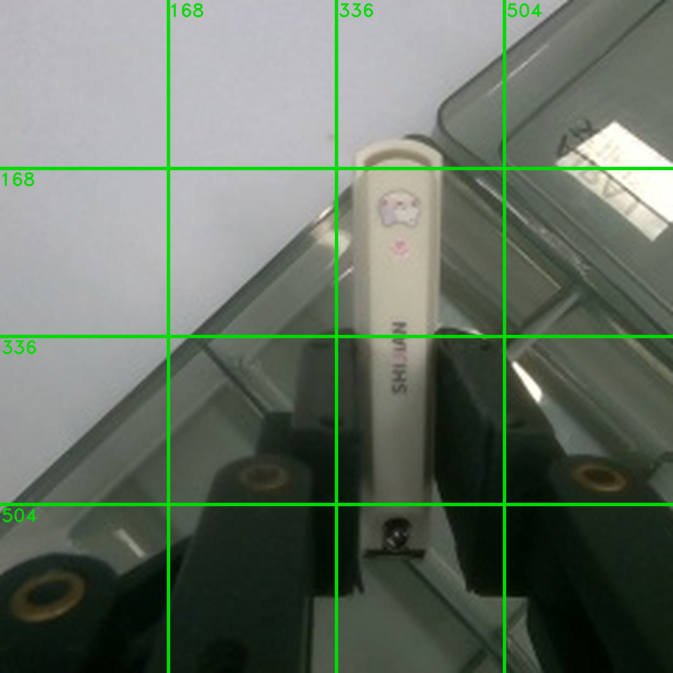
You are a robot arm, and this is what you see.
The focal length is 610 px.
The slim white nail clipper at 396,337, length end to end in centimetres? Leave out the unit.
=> 6.2
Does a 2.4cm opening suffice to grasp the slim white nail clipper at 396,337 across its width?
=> yes
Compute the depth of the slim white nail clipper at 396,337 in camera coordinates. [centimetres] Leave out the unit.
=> 8.8
